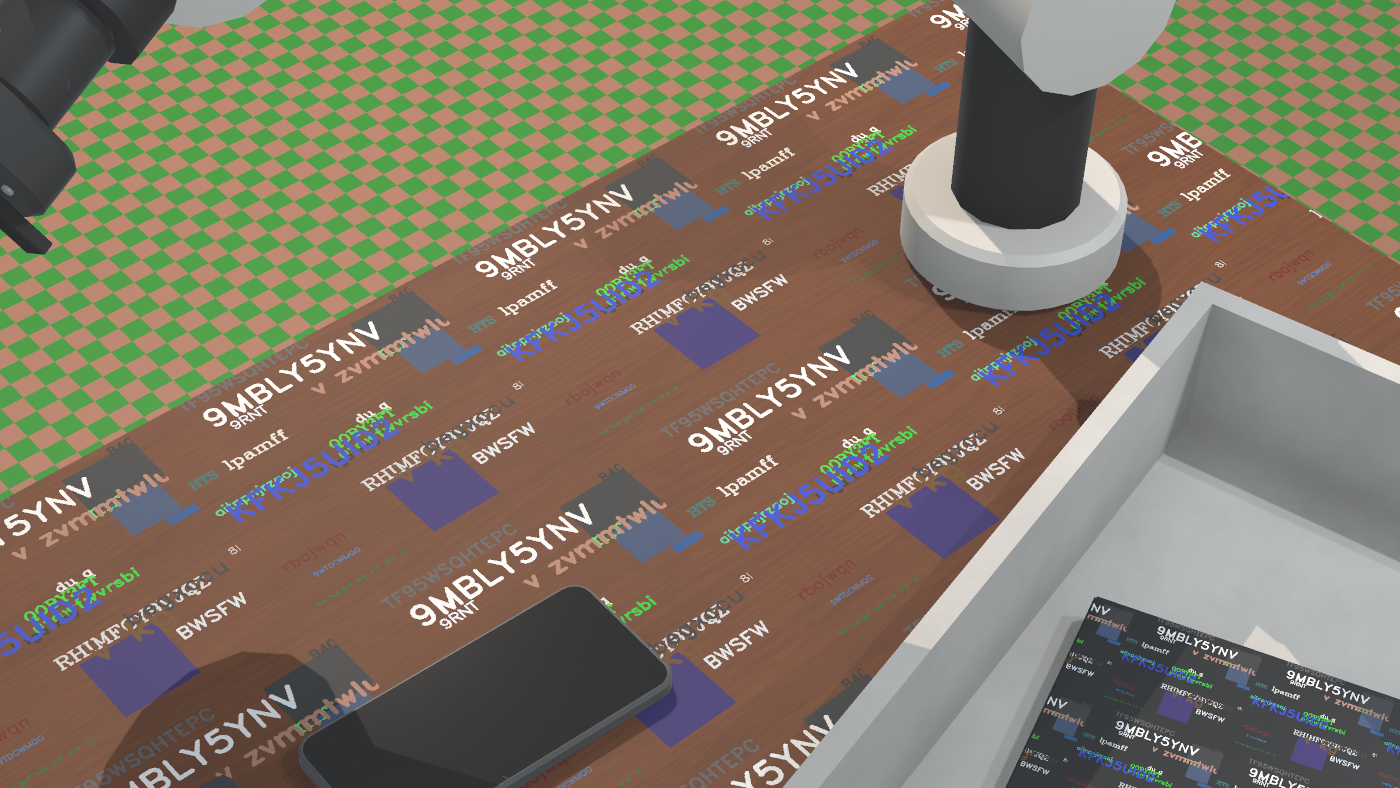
Input: Identify the one closer to the camera: pixel x=1189, y=115 or the phone at x=497, y=704.
Output: phone at x=497, y=704
Input: distance from camera to pixel x=138, y=30 (mm)? Number only.
Output: 974
Input: How far into the scene is pixel x=1033, y=175, counting from the camera (mm)? Number only.
Output: 1168
Input: Pixel x=317, y=269: more than 5000 mm from the lens or not?
Output: nope
Input: Can you tell how far pixel x=634, y=120 is from the camera (mm)? Number only.
Output: 2287
Input: Is pixel x=427, y=289 or is pixel x=97, y=30 the farther one from the camera?
Output: pixel x=427, y=289
